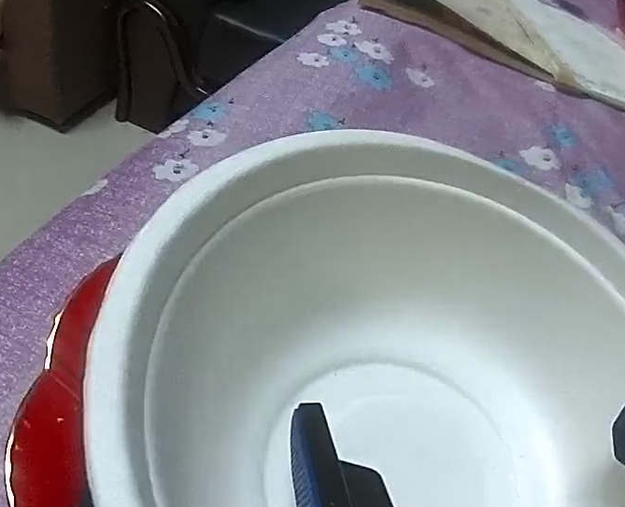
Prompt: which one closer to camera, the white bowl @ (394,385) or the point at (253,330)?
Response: the point at (253,330)

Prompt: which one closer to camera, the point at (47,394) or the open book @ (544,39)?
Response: the point at (47,394)

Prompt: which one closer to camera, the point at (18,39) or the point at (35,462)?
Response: the point at (35,462)

